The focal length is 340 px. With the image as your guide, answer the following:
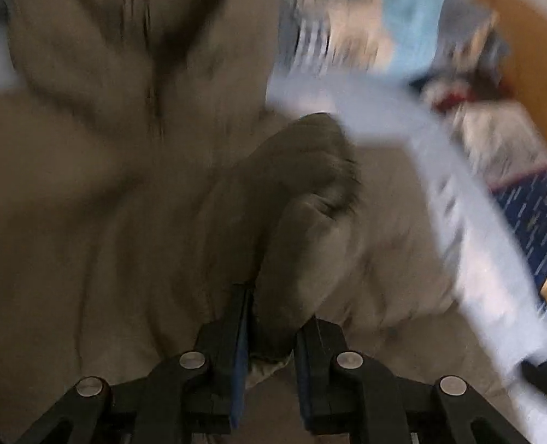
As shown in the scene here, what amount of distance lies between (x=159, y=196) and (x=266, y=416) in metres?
0.146

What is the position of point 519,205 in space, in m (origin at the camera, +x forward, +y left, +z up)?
(0.487, -0.445, 0.025)

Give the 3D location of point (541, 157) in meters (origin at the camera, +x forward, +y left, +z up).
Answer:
(0.537, -0.573, 0.131)

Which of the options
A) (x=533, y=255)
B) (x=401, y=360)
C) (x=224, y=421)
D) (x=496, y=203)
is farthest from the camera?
(x=496, y=203)

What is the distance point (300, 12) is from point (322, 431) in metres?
0.510

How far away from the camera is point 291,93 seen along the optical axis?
0.442 meters

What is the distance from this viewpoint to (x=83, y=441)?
0.045 meters

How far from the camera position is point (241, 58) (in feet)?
0.972

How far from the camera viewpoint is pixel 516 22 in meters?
0.712

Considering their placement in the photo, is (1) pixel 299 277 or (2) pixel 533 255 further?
(2) pixel 533 255

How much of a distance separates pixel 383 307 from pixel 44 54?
0.349m

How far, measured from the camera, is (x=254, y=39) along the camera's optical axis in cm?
29.3

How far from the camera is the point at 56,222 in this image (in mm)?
170

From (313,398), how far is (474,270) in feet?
1.244

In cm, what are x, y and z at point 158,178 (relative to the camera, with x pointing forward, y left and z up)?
(21.9, 7.8, 2.9)

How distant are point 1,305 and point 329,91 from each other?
1.608ft

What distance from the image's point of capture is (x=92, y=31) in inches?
9.14

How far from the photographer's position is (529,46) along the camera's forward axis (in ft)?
2.260

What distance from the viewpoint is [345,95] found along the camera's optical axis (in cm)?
50.1

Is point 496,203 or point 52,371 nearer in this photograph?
point 52,371

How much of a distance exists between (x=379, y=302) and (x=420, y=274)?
0.053 m

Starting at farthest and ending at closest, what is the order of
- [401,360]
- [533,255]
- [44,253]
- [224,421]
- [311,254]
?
[533,255]
[401,360]
[44,253]
[311,254]
[224,421]

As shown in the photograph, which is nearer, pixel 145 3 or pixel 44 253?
pixel 44 253
